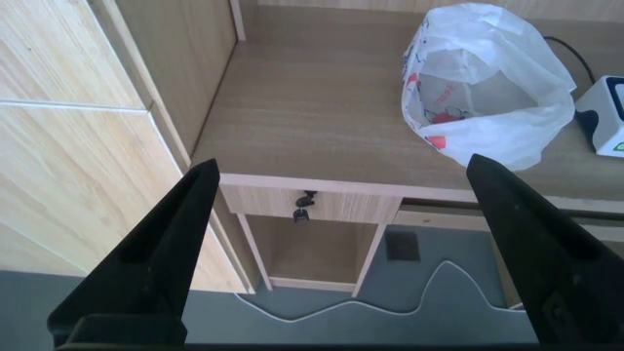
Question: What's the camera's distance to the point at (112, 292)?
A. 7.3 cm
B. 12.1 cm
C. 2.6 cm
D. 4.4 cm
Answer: A.

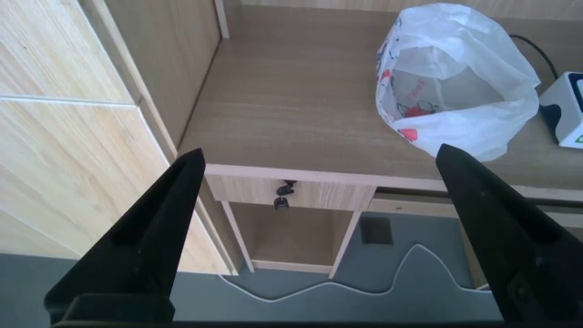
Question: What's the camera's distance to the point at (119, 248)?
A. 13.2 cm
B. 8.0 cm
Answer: B.

